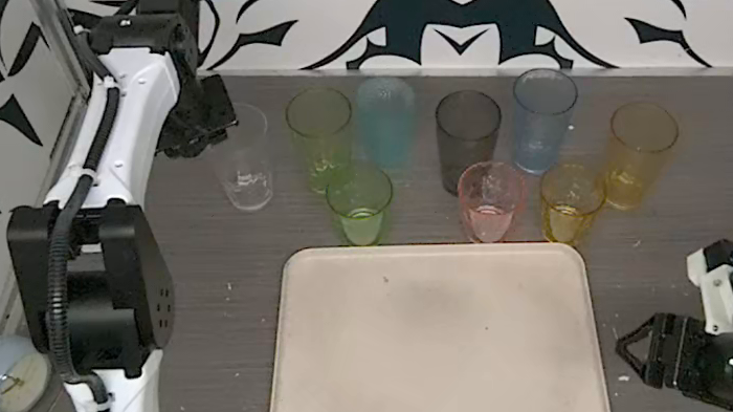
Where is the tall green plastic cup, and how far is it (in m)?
(320, 120), 1.001 m
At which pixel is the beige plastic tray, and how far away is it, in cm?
(436, 350), 94.1 cm
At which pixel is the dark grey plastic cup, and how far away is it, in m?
(467, 122), 1.015 m
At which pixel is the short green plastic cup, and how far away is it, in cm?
(360, 198), 106.6 cm
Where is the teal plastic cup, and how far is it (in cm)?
(385, 107), 110.3 cm
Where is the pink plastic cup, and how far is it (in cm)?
(492, 195), 106.0 cm
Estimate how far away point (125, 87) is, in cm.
66.0
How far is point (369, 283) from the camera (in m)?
1.005
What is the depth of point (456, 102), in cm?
101.5
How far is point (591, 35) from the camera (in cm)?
124.6
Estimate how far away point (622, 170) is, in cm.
102.4
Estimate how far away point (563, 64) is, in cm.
129.5
